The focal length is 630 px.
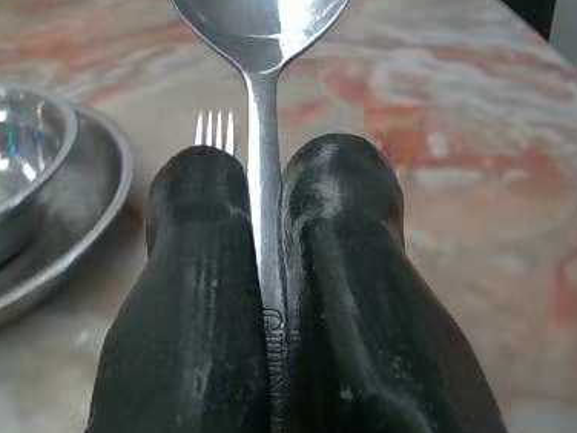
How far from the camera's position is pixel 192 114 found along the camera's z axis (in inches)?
13.90

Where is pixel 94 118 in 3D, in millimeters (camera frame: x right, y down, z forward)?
(-95, -47, 291)

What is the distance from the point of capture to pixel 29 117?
0.910 ft

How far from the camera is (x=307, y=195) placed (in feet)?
0.286

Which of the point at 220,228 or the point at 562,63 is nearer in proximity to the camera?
the point at 220,228

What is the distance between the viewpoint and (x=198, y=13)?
0.114 meters

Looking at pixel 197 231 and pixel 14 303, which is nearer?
pixel 197 231

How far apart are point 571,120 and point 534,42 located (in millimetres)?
101

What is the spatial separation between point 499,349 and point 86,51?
0.350m

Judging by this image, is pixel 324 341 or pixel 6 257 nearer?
pixel 324 341

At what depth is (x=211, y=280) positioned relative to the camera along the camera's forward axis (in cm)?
7.0

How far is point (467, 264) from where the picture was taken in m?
0.253

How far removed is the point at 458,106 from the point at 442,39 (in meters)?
0.096

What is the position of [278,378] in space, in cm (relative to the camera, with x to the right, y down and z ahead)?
(-0.2, 2.1, 8.3)

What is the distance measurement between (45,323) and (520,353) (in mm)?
169

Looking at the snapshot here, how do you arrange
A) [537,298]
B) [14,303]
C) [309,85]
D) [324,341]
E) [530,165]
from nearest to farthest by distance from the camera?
[324,341] → [14,303] → [537,298] → [530,165] → [309,85]

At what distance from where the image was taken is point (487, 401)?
2.55 inches

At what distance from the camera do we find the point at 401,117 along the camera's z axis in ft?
1.128

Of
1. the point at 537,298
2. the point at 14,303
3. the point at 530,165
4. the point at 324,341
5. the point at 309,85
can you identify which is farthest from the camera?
the point at 309,85

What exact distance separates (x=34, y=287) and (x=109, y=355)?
0.159 metres

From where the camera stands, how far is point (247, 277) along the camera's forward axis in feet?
0.243

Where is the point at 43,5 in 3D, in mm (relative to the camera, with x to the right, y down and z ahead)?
(-225, -194, 536)

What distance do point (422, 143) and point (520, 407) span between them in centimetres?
15.2
